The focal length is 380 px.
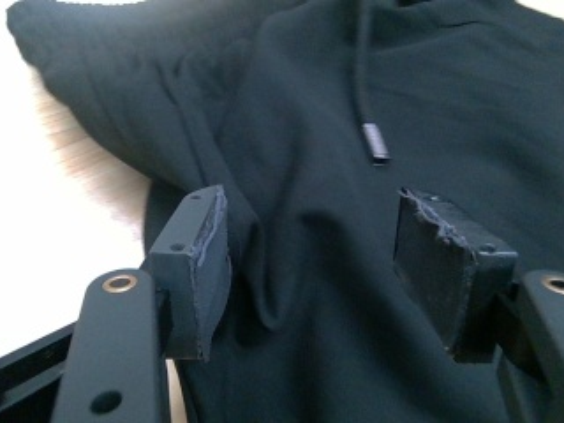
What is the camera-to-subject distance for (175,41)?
8.33 inches

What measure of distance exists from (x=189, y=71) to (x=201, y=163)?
61 mm

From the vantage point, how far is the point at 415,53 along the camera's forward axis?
0.905 ft

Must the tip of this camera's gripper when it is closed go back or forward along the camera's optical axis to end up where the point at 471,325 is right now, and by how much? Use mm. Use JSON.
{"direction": "back", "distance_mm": 37}

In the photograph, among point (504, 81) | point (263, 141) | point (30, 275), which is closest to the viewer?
point (30, 275)

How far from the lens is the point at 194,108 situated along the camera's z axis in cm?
19.3

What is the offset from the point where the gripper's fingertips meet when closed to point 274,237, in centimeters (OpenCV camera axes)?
(-1.2, 0.6, 7.3)

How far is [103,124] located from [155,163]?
0.104ft

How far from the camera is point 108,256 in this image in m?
0.158

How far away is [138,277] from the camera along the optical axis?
2.80 inches

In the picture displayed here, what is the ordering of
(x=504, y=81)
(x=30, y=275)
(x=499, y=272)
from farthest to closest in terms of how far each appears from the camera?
(x=504, y=81), (x=30, y=275), (x=499, y=272)

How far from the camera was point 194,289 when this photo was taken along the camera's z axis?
74 mm

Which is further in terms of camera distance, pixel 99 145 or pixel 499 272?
pixel 99 145

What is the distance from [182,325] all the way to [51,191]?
119mm

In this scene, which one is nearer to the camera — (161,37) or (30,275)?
(30,275)

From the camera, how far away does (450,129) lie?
259 mm

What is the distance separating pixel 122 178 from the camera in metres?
0.172

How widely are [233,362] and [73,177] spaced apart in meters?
0.107

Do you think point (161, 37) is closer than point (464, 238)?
No

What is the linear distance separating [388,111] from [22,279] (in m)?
0.221

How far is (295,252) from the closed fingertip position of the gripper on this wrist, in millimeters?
73

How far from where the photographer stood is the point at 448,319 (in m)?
0.080

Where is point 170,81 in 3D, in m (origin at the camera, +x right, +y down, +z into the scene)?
(-0.058, -0.067, 0.195)

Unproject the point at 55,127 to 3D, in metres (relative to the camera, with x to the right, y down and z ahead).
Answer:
(-0.104, -0.039, 0.172)

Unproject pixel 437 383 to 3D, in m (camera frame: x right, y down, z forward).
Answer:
(0.067, 0.074, 0.166)

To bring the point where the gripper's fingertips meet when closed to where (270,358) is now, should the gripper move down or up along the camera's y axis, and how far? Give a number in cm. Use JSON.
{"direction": "down", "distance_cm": 5.7}
